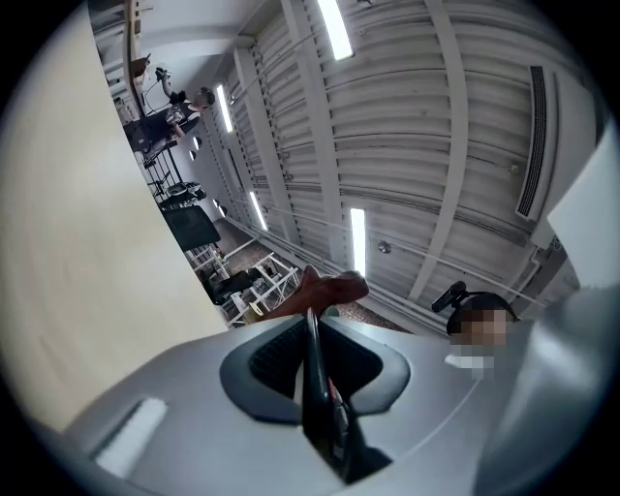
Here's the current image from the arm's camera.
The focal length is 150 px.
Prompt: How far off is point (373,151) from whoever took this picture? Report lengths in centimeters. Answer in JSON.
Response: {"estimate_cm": 170.5}

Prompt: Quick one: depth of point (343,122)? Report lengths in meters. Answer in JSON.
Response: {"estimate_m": 1.721}

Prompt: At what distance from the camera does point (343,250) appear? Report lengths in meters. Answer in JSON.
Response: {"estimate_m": 3.214}

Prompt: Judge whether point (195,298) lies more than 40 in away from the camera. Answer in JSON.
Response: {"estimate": false}

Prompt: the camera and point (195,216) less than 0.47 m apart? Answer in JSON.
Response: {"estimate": false}

